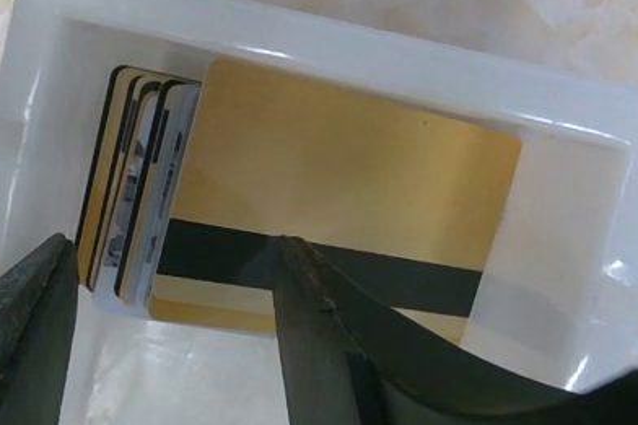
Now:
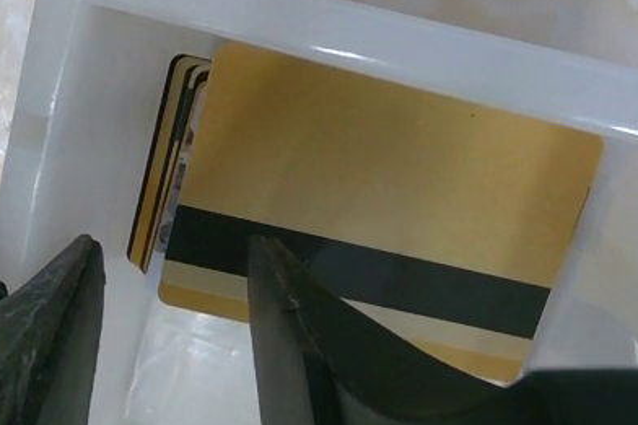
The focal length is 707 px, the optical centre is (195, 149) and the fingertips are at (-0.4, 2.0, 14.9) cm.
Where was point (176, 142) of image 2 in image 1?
[122, 153]
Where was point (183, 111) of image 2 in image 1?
[127, 122]
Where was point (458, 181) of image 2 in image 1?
[396, 176]
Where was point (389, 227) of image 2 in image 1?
[336, 220]
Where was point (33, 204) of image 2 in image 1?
[9, 207]
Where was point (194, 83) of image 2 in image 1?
[139, 94]
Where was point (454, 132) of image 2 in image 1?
[396, 133]
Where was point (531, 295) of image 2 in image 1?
[464, 278]
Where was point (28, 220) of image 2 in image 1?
[4, 223]
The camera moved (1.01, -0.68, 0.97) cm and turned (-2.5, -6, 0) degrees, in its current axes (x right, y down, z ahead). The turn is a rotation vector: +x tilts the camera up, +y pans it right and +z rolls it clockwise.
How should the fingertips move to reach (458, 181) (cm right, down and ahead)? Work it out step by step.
Match in image 1: (396, 176)
Lens distortion: small
Without the rotation = (396, 176) rotated by (2.5, 6, 0) degrees = (479, 146)
Disparity in y = 146 - 181 = -35 px
Pixels from centre = 146 - 149 = -3 px
Depth = (focal length * move down - pixels from centre * move ahead) / disparity = (707 * (-0.68) - (-3) * 0.97) / (-35) = (-480.76 - (-2.91)) / (-35) = -477.85 / (-35) = 13.7 cm
Right of the camera = (x - centre x) * depth / focal length = (458 - 195) * 13.7 / 707 = 5.1 cm
Down from the camera = (y - centre y) * depth / focal length = (181 - 149) * 13.7 / 707 = 0.6 cm
Offset = (right, down, depth) - fingertips = (5.1, 0.6, 13.7) - (-0.4, 2.0, 14.9) = (5.5, -1.4, -1.2) cm
Would closing now pinch that exact spot? no
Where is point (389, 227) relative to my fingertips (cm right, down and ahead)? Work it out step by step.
Match in image 1: (336, 220)
Lens distortion: small
Without the rotation = (336, 220) rotated by (2.5, 6, 0) degrees = (414, 190)
Disparity in y = 190 - 227 = -37 px
Pixels from centre = 190 - 149 = 41 px
Depth = (focal length * move down - pixels from centre * move ahead) / disparity = (707 * (-0.68) - 41 * 0.97) / (-37) = (-480.76 - 39.77) / (-37) = -520.53 / (-37) = 14.1 cm
Right of the camera = (x - centre x) * depth / focal length = (389 - 195) * 14.1 / 707 = 3.9 cm
Down from the camera = (y - centre y) * depth / focal length = (227 - 149) * 14.1 / 707 = 1.6 cm
Offset = (right, down, depth) - fingertips = (3.9, 1.6, 14.1) - (-0.4, 2.0, 14.9) = (4.3, -0.4, -0.8) cm
Would closing now pinch that exact spot? maybe
